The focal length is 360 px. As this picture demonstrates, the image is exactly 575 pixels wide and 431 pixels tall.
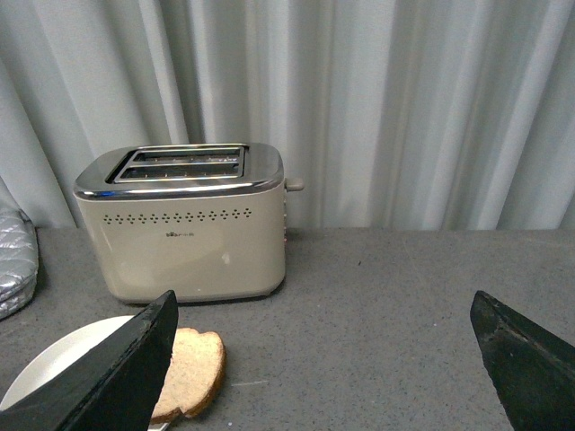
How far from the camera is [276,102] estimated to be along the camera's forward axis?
0.574m

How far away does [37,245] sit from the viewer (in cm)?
58.1

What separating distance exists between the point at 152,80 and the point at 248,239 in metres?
0.318

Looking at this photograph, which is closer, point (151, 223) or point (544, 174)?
point (151, 223)

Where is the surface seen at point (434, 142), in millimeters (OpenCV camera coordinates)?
(246, -131, 599)

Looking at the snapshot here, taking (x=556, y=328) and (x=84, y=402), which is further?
(x=556, y=328)

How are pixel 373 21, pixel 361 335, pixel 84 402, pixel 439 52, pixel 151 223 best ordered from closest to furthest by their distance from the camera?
pixel 84 402, pixel 151 223, pixel 361 335, pixel 373 21, pixel 439 52

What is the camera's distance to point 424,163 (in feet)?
2.060

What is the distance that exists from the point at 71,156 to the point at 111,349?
0.680 metres

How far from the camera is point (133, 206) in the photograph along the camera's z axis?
0.401 meters

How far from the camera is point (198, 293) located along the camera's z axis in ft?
1.547

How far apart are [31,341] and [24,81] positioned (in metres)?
0.411

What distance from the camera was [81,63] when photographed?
515 millimetres

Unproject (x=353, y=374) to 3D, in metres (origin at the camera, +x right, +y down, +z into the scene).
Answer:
(0.073, 0.173, 0.398)

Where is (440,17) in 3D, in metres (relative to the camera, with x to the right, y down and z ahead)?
(0.221, -0.294, 0.514)

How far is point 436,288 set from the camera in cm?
52.1

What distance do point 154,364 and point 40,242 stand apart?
2.221 feet

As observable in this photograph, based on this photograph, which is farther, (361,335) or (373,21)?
(373,21)

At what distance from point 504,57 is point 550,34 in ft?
0.194

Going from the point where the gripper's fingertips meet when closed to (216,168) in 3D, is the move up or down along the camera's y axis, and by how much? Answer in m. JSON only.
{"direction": "up", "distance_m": 0.086}

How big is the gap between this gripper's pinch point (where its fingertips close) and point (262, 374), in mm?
337

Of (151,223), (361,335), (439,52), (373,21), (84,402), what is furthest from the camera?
(439,52)

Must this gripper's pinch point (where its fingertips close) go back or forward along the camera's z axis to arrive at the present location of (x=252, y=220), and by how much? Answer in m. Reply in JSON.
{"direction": "forward", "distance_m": 0.326}

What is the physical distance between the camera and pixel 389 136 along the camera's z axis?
59.8 centimetres

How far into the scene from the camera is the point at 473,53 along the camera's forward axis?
0.507 m

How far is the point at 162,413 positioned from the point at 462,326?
0.367 metres

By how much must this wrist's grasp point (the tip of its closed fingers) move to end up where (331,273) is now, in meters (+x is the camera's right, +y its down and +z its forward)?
(0.060, 0.060, 0.452)
